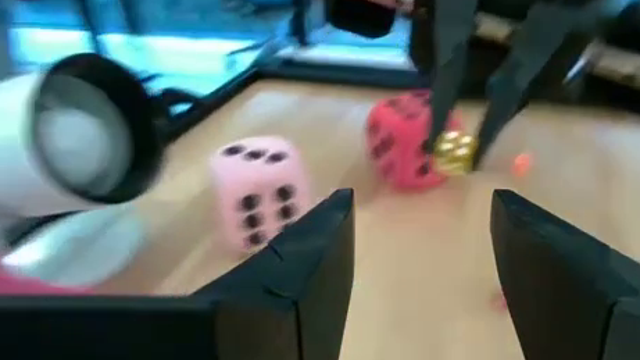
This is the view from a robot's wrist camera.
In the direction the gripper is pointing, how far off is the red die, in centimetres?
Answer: 32.9 cm
